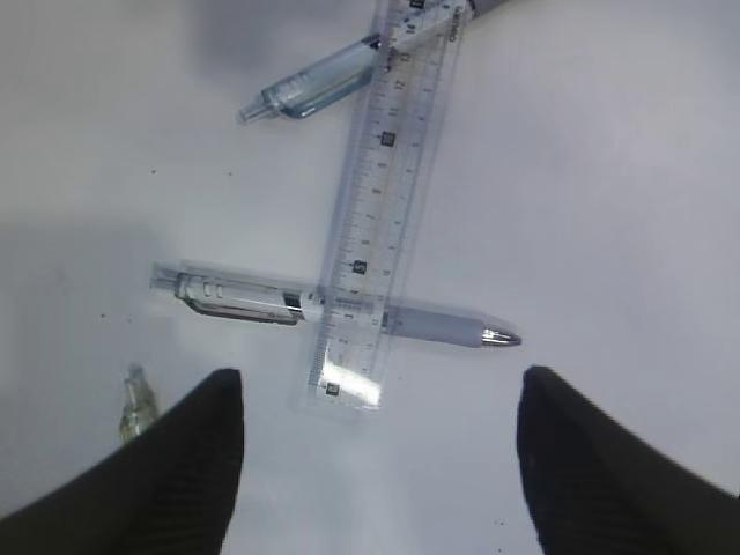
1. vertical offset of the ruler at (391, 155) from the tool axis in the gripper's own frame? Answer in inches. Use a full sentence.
The up/down offset of the ruler at (391, 155) from the tool axis, in the gripper's frame, is 1.3 in up.
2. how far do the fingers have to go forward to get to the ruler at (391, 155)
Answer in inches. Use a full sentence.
Only counting the approach direction, the ruler at (391, 155) is forward of the fingertip plane by 4.4 in.
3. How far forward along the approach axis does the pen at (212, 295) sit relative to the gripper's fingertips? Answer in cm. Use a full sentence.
The pen at (212, 295) lies ahead of the gripper tips, along the gripper axis, by 10.2 cm.
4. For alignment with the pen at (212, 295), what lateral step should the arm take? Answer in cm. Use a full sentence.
The lateral move that lines the hand up with the pen at (212, 295) is 6.5 cm left.
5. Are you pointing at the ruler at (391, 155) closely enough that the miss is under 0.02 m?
no
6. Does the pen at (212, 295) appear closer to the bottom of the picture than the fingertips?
No.
